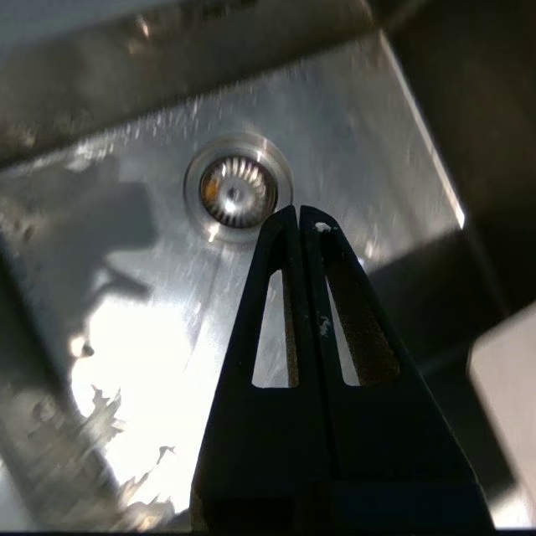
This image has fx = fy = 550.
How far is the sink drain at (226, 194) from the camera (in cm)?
60.0
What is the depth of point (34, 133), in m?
0.48
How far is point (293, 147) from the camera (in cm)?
59.5
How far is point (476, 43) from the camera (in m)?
0.51
